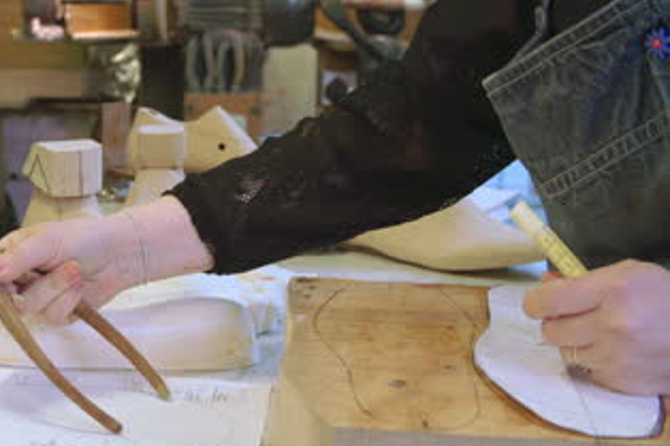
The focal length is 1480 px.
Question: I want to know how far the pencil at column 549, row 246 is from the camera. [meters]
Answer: 1.296 m or so.

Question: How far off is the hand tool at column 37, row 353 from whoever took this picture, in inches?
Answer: 49.0 in.

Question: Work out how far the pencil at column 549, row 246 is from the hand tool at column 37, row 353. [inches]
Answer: It comes to 17.9 in.

